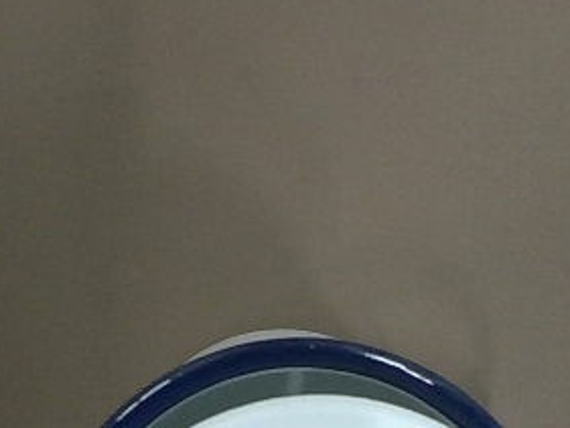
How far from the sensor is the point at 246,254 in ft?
0.967

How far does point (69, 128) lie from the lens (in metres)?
0.294

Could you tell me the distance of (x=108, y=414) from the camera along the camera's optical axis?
11.47 inches

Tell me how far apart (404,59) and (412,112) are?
0.67 inches

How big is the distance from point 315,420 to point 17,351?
0.146m

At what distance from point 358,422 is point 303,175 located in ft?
0.433

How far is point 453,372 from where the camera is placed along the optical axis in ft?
0.971

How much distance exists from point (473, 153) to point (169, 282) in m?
0.104

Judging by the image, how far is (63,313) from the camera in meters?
0.292

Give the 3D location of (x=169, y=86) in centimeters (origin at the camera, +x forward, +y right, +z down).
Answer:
(29.5, -3.6, -4.0)

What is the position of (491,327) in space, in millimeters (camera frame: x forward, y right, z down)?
(297, 65, 36)

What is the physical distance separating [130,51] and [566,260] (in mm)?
152

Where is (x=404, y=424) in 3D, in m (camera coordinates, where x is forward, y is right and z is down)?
(0.175, 0.022, 0.039)

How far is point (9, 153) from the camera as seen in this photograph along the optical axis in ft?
0.960

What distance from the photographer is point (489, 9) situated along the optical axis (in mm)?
300

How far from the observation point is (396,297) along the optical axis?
0.296 meters

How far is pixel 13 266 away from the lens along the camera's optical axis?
0.292 meters
